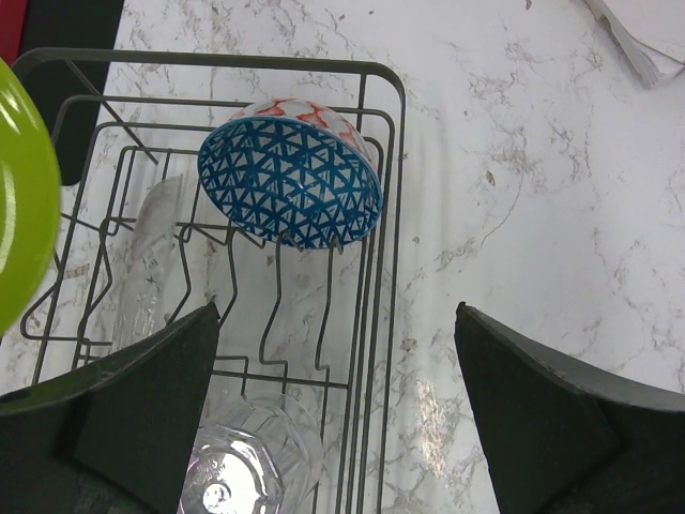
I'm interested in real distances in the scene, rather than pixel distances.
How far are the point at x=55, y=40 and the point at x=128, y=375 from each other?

457 millimetres or so.

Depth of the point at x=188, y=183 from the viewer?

Close to 360 millimetres.

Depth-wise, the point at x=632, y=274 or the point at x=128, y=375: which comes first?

Going with the point at x=128, y=375.

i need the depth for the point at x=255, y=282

337 millimetres from the camera.

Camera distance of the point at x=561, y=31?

Around 367 millimetres.

